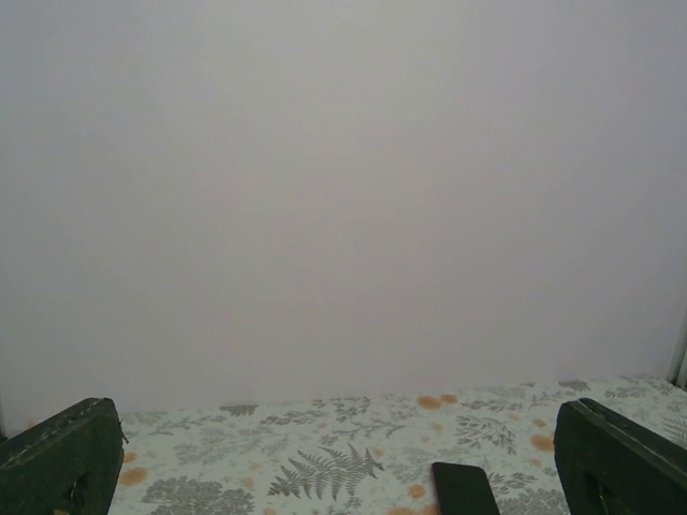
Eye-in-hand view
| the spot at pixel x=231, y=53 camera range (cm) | 58.2 |
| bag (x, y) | no bag visible |
